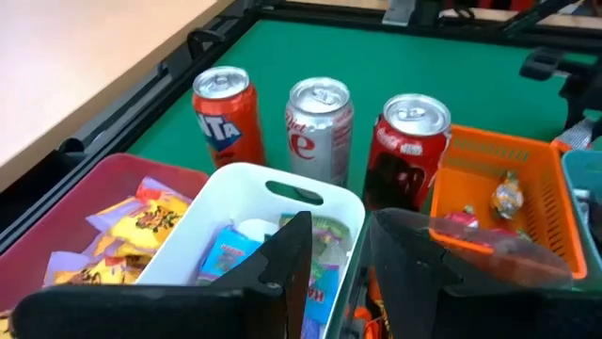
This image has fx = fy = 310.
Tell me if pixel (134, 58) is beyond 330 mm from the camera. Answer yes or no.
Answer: Yes.
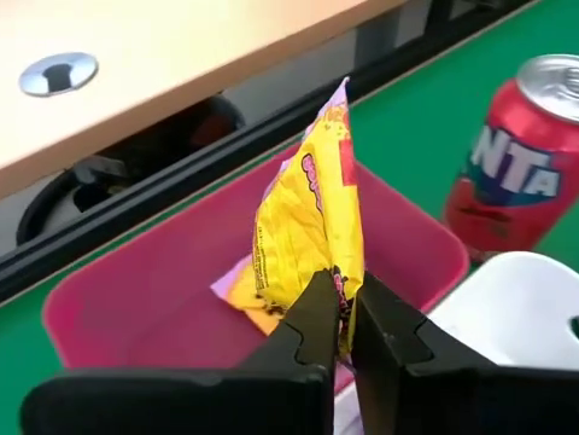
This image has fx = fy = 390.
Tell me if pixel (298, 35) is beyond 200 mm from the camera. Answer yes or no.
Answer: Yes.
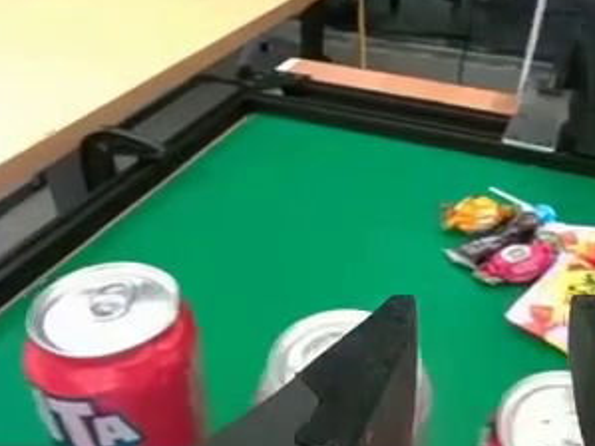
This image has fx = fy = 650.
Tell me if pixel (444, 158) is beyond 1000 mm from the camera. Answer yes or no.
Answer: No.
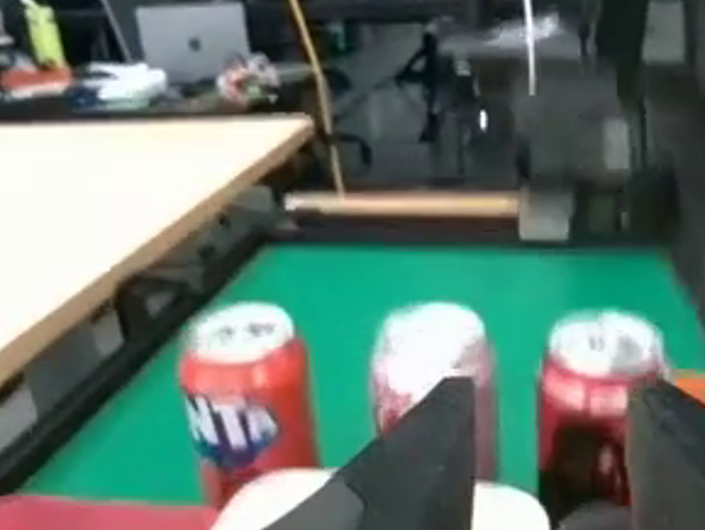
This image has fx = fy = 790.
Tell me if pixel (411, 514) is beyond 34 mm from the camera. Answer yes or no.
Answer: Yes.
